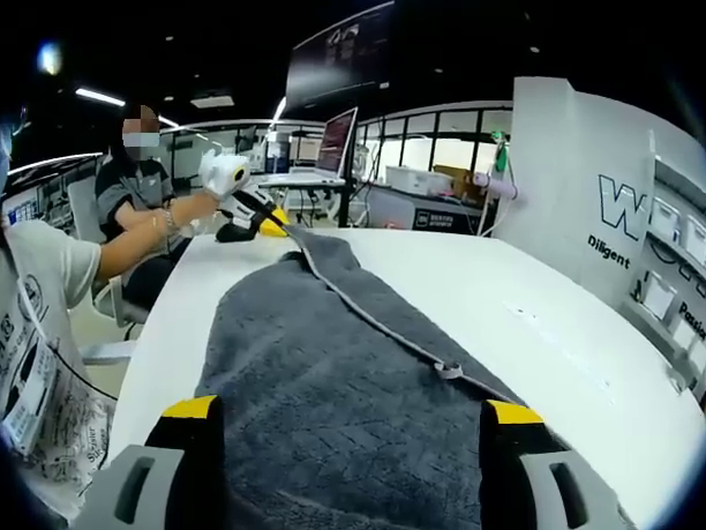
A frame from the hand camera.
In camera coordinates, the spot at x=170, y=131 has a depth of 4.4 m.
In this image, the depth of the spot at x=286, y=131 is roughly 5.6 m.
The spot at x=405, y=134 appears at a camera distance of 4.6 m.
